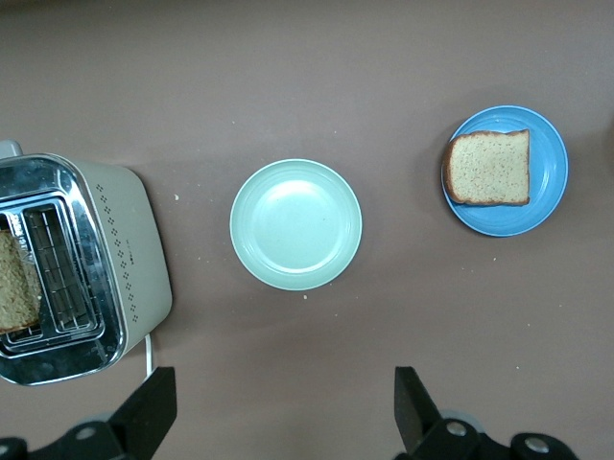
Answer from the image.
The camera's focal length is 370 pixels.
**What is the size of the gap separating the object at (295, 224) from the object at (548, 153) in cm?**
13.2

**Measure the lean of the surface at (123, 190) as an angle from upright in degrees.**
1

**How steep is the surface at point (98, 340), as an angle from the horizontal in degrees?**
3

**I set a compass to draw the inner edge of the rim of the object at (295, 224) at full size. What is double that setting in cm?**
18.5

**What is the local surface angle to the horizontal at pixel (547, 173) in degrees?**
19

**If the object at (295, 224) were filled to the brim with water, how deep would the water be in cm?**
1.6

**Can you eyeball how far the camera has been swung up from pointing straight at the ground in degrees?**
5

